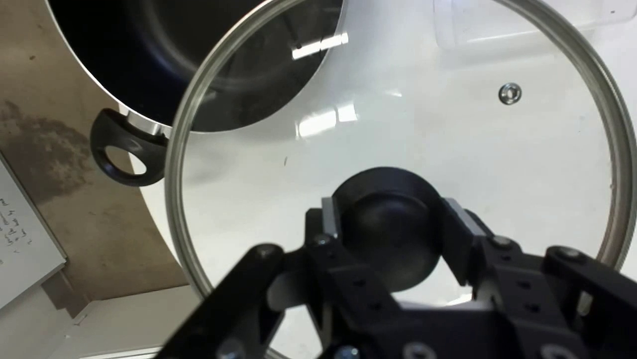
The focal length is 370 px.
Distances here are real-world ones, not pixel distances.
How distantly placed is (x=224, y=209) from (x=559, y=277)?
1.369 feet

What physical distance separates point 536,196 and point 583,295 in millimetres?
348

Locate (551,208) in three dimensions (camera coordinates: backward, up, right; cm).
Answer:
(-42.0, -3.3, 26.7)

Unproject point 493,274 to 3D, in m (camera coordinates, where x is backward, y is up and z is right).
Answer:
(-0.106, -0.028, 0.051)

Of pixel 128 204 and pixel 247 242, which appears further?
pixel 128 204

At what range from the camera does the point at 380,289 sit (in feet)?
0.31

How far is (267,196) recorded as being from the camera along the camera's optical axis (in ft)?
1.53

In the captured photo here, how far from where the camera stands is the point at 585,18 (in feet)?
1.09

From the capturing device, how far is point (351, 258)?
0.12 meters

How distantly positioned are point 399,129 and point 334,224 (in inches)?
11.51

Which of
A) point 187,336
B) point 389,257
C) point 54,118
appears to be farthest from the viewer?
point 54,118

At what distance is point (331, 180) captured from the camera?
0.45 meters

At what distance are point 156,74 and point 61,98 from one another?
4.305 feet

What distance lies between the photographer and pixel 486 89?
0.38 meters

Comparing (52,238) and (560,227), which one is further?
(52,238)

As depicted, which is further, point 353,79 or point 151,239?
point 151,239

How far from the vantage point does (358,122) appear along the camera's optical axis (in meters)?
0.41

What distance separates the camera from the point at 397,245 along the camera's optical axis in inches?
6.02

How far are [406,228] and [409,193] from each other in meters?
0.01

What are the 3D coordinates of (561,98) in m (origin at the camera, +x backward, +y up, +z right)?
(-0.373, 0.082, 0.247)

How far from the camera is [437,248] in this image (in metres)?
0.16

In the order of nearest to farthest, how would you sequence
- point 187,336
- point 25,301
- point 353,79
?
1. point 187,336
2. point 353,79
3. point 25,301

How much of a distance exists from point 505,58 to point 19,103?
1.73m
